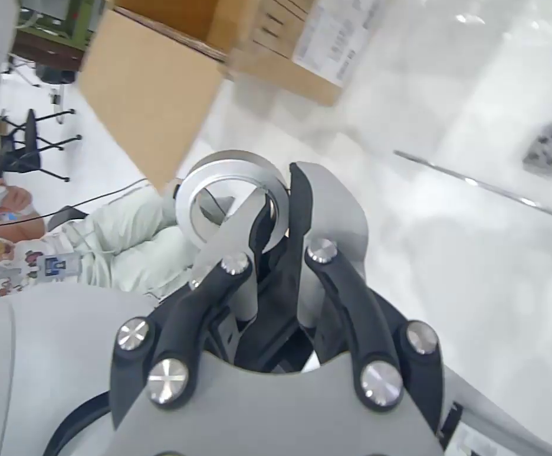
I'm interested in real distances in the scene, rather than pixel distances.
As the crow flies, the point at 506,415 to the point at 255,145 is 42 centimeters.
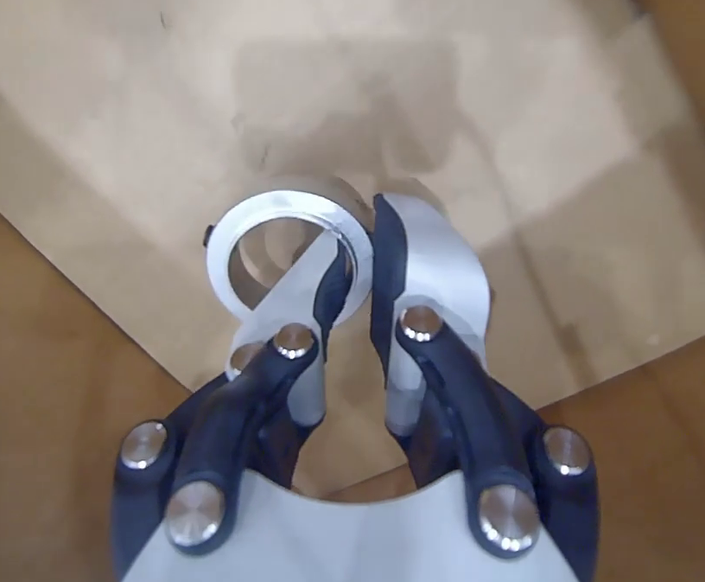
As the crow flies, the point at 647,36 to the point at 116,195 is 18 centimeters.
